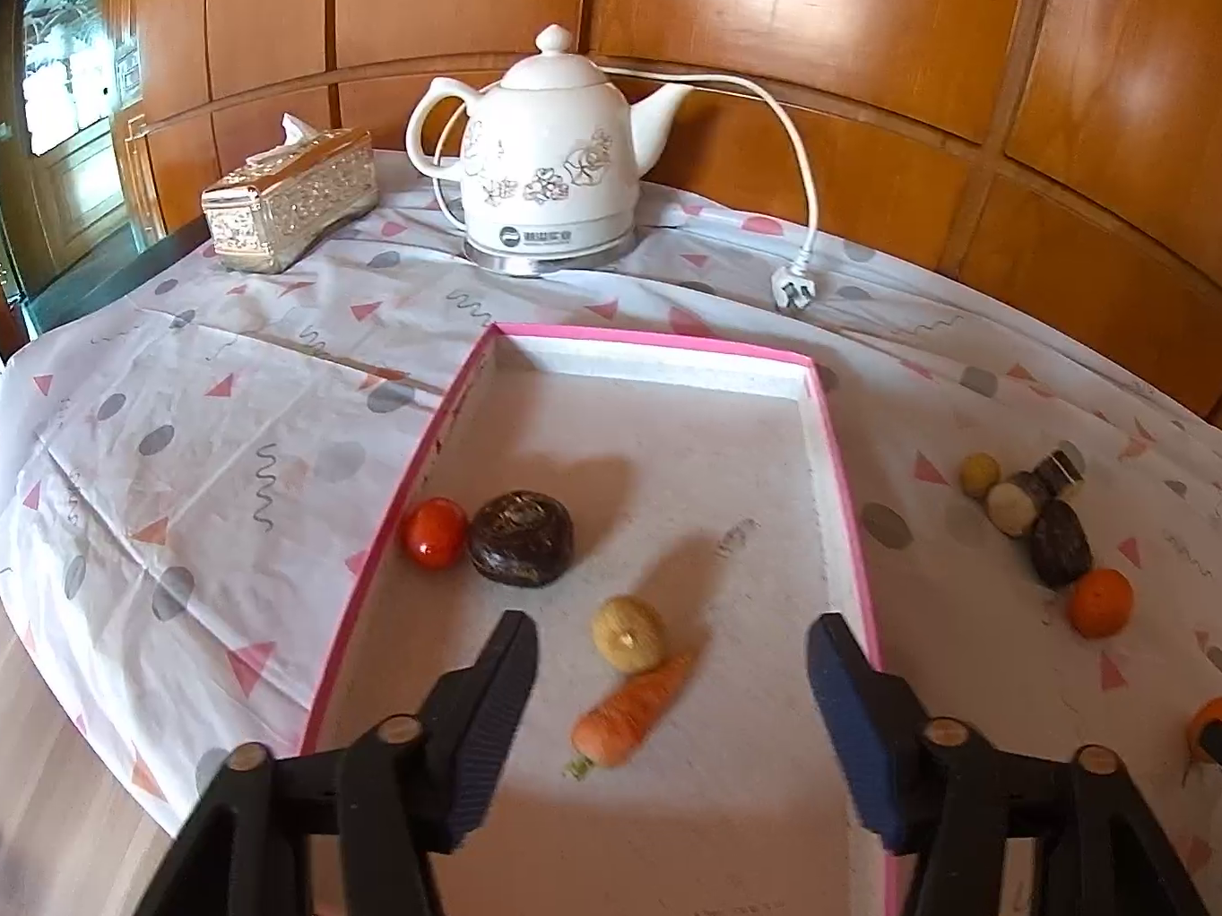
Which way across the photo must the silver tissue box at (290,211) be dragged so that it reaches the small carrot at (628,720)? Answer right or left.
right
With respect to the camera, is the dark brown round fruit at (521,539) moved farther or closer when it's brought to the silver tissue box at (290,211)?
farther
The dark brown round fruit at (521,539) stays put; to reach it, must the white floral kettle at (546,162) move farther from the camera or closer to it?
closer
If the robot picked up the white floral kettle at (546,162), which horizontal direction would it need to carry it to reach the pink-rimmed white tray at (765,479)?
right
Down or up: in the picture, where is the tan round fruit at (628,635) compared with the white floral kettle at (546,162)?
down
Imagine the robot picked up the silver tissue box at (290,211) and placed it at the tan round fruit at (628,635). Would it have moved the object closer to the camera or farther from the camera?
closer
